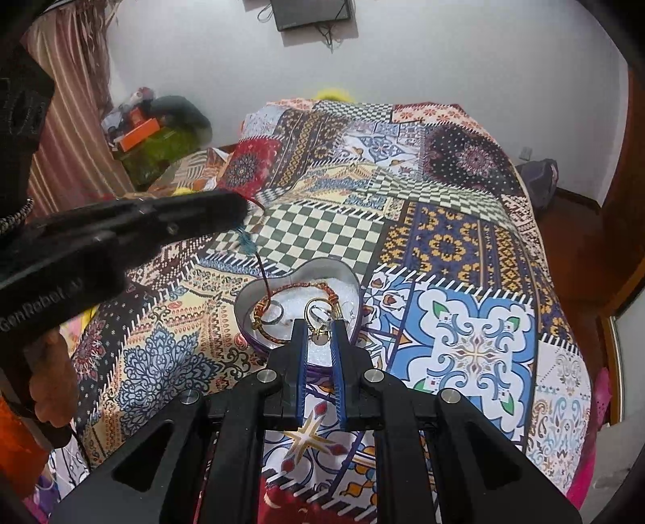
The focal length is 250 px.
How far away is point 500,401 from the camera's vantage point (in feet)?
0.403

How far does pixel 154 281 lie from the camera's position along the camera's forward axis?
0.272 metres

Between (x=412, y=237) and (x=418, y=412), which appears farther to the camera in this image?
(x=412, y=237)

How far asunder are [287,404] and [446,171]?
564mm

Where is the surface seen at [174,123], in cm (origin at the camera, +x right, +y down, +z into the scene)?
(-93.4, -95.9, 127.2)

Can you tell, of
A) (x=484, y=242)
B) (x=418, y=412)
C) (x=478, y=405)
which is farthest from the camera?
(x=484, y=242)

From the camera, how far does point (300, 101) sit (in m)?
0.687

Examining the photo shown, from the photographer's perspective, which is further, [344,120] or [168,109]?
[168,109]

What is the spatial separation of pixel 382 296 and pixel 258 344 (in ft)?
0.381

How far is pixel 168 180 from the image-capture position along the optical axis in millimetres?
1008

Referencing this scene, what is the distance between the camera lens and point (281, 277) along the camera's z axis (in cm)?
20.4

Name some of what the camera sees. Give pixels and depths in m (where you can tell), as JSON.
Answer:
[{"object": "patchwork bedspread", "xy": [443, 242], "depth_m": 0.249}, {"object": "braided red-gold bracelet", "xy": [282, 290]}, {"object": "dark ring", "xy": [270, 315]}, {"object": "heart-shaped tin", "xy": [341, 271], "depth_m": 0.206}]

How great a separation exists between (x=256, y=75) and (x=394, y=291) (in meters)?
1.554

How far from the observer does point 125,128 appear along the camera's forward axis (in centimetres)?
108.4

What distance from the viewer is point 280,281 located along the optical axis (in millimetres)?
203

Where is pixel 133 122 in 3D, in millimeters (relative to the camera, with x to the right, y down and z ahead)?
(-1135, -901, 1053)

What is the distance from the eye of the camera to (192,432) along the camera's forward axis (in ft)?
0.169

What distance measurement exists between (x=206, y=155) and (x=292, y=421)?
117.1cm
